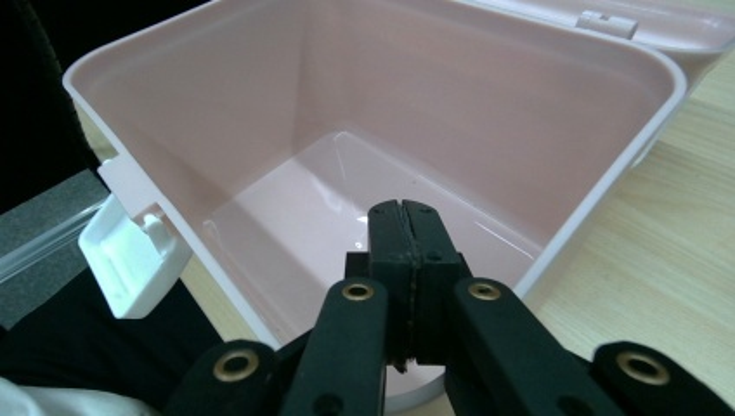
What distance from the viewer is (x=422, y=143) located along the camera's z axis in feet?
0.85

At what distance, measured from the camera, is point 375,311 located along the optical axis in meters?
0.07

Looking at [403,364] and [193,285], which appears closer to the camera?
[403,364]

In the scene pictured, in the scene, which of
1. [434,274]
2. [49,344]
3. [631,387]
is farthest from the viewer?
[49,344]

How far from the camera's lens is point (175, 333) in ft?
0.99

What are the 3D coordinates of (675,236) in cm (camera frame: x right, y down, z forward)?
(18.6, 1.8, 22.5)

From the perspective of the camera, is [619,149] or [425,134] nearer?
[619,149]

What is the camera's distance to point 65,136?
3.707 feet

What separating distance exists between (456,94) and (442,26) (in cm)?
3.6

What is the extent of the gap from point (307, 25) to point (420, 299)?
0.23 meters

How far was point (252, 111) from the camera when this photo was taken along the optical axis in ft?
0.85

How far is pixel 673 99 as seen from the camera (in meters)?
0.11

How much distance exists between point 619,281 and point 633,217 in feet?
0.17

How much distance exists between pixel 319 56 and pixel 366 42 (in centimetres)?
4.4

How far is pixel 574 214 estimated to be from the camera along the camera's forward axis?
0.09m

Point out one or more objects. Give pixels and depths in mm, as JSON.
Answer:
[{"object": "box", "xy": [484, 96], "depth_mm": 194}]

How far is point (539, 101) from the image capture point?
0.560ft

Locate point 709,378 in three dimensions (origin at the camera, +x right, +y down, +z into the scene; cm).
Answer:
(16.1, 8.1, 17.7)
